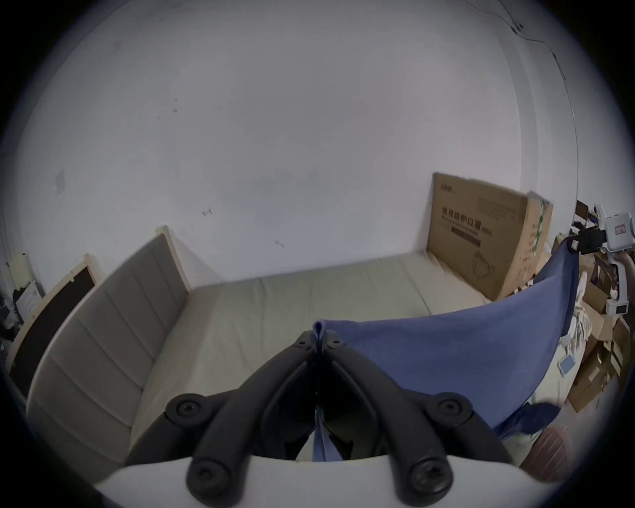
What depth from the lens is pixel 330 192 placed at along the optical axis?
0.86m

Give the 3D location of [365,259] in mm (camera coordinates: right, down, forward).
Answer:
(277, 28, 1061)

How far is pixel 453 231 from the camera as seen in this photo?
0.85m

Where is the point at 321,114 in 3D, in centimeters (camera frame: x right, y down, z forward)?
(1.6, -62.3, 68.8)

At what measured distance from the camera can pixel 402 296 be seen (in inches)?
29.24

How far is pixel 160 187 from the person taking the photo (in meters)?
0.67

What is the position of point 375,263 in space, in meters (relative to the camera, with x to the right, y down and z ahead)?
(0.316, 0.048, 0.998)

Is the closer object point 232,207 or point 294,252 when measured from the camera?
point 232,207

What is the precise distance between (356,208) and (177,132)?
0.96m

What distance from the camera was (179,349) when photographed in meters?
0.54

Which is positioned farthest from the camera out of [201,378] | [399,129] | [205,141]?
[399,129]

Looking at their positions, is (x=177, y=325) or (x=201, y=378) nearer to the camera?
(x=201, y=378)

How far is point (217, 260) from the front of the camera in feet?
2.95

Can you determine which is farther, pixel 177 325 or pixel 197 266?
pixel 197 266

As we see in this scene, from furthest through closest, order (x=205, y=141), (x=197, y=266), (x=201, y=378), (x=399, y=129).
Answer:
(x=197, y=266) → (x=399, y=129) → (x=205, y=141) → (x=201, y=378)

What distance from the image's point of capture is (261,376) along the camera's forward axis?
0.06 m

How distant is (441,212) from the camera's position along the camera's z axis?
3.024 feet

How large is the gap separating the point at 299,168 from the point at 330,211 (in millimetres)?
256

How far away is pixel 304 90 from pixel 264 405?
96.6cm

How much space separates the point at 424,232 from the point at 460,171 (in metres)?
0.51

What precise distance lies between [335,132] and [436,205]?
711mm

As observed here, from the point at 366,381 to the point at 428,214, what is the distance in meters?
1.20

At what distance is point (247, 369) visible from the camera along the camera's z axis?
0.49 m
